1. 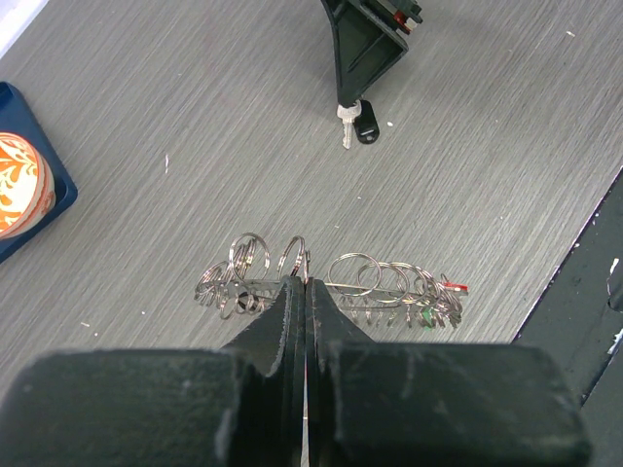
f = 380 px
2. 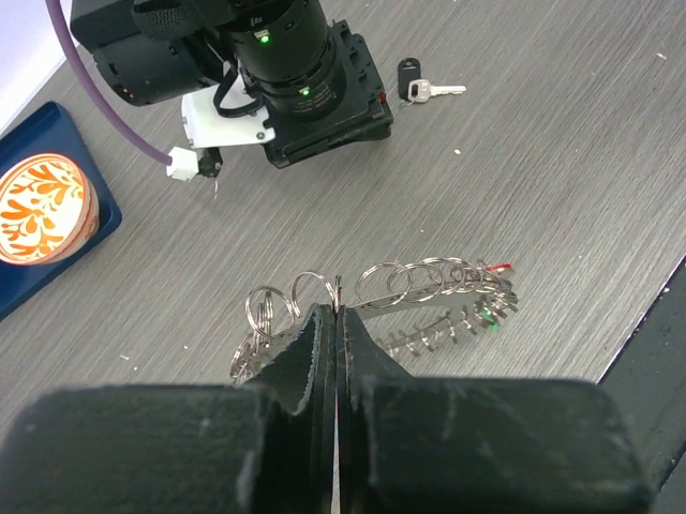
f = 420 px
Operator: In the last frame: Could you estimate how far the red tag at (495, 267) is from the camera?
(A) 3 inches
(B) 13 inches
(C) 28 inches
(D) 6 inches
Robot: B
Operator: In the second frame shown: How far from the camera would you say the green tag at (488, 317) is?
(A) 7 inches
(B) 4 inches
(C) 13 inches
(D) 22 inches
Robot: C
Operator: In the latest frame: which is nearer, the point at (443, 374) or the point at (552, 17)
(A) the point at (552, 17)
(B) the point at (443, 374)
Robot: B
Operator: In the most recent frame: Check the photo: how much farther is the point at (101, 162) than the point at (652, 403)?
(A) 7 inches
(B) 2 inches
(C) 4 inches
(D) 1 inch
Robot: A
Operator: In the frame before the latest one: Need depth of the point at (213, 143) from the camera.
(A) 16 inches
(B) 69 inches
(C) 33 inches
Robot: A
